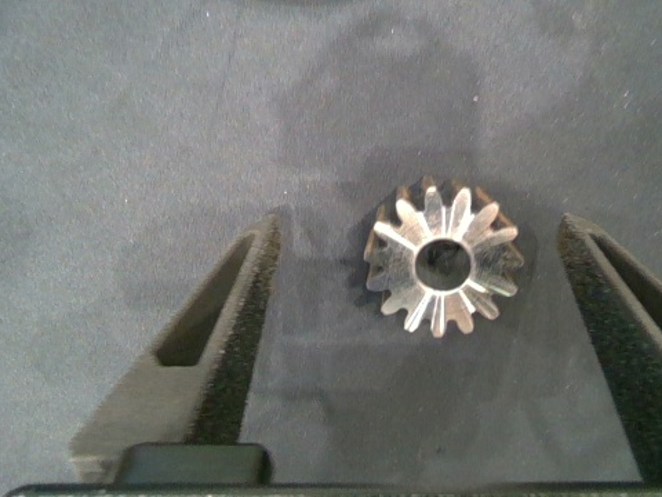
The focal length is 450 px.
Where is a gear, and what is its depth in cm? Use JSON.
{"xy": [443, 257], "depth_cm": 13.0}
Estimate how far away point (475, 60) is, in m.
0.12
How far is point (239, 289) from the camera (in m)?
0.09
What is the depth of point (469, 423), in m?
0.16
